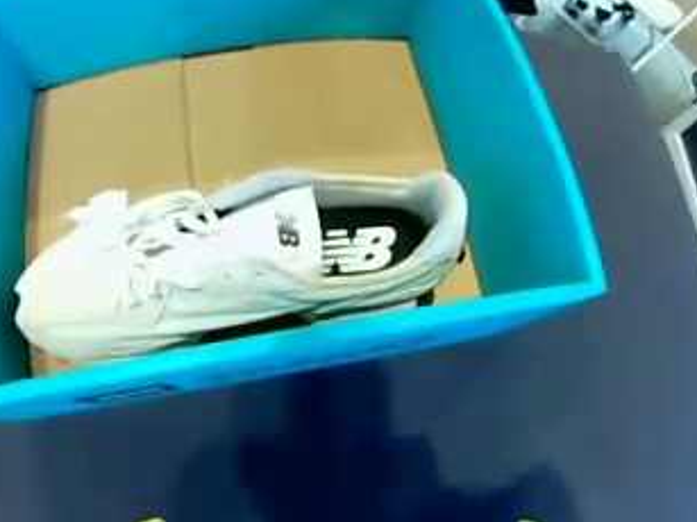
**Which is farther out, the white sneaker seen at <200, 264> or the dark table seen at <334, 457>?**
Probably the dark table.

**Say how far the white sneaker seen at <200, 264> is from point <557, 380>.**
My estimate is 0.296 meters.

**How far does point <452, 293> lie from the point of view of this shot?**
About 0.368 meters from the camera.

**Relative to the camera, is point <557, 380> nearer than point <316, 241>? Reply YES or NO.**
NO.

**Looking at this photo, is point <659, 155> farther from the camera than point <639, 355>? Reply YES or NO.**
YES.

